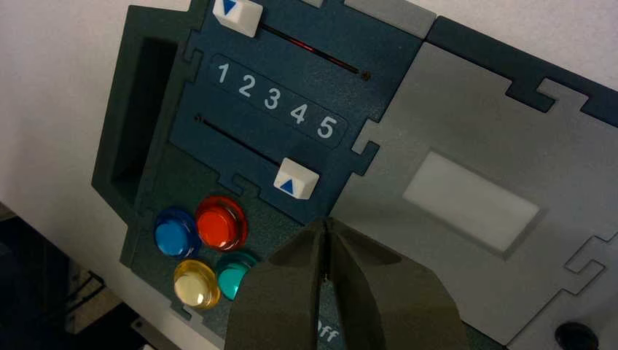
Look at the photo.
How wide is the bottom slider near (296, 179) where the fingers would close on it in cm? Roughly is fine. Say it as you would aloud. two centimetres
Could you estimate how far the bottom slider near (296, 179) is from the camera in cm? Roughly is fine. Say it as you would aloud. fourteen centimetres
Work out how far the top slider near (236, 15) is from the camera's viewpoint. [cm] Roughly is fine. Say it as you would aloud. thirteen centimetres
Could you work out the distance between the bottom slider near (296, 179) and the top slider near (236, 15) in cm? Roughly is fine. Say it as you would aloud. seven centimetres
